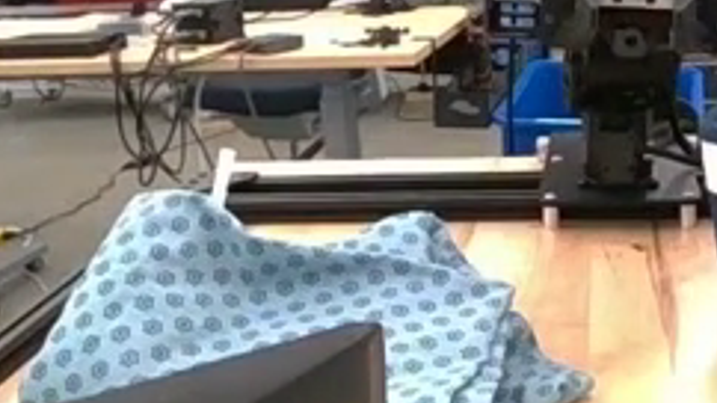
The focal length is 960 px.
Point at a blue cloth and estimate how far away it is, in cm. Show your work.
Pixel: (199, 291)
Opposite edges: (82, 281), (588, 384)
Apparent span = √((588 - 82)² + (384 - 281)²) = 516 px
Actual span ≈ 26.4 cm
Distance = focal length × actual span / apparent span = 960 × 26.4 / 516 = 49.1 cm
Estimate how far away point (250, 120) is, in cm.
232.8
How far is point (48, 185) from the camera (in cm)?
353.9
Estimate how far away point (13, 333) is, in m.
0.572
